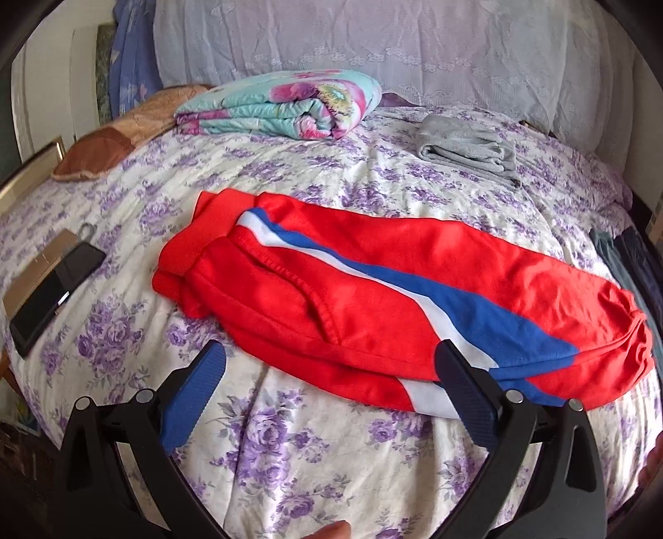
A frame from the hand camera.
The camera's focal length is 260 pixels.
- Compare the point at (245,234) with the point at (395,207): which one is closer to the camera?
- The point at (245,234).
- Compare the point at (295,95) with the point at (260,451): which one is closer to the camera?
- The point at (260,451).
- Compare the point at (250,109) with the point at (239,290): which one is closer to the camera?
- The point at (239,290).
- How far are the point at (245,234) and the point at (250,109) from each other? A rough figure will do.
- They're about 42 cm apart.
